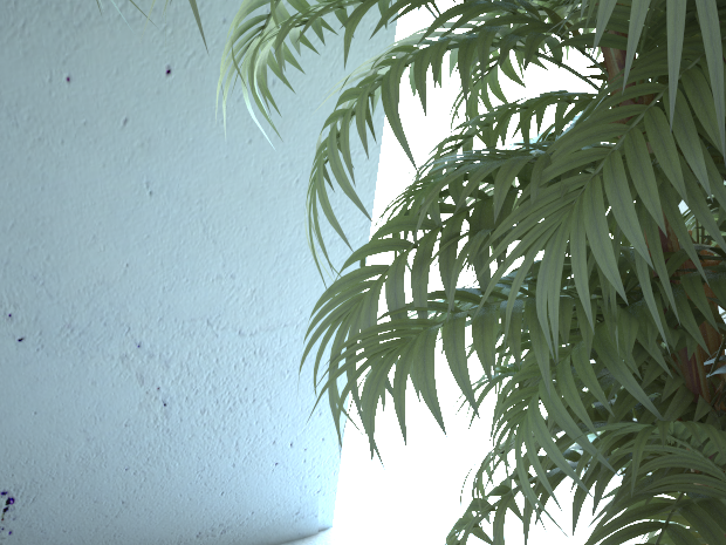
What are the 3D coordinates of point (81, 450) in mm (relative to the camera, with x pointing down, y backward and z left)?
(387, -2268, 614)

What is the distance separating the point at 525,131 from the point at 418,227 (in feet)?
1.08

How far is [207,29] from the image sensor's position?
5.45 ft

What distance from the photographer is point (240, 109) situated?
1.80m

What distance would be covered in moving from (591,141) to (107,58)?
1.07 meters

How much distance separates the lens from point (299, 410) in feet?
8.06

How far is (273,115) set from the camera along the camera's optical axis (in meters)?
1.83

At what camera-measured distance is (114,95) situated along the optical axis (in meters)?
1.68

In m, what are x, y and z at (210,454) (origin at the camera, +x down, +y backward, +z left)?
(0.42, -2.45, 0.36)

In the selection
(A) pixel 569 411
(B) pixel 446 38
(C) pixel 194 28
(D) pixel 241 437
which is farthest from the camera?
(D) pixel 241 437

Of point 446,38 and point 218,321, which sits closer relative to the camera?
point 446,38

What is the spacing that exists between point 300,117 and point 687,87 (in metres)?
1.16

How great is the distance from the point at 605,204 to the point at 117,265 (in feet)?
4.26

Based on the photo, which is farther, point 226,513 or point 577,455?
point 226,513

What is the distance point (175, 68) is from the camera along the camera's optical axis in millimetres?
1689

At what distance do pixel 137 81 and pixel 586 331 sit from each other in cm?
110

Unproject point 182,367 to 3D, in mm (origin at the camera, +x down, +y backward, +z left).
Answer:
(200, -2202, 384)

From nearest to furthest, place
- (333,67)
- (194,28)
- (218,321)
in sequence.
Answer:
(194,28) → (333,67) → (218,321)

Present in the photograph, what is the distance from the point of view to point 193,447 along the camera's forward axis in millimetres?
2407

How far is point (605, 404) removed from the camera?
796mm

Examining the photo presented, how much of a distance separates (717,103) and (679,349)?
441 mm

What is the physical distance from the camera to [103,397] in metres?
2.18

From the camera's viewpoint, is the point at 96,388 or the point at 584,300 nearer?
the point at 584,300
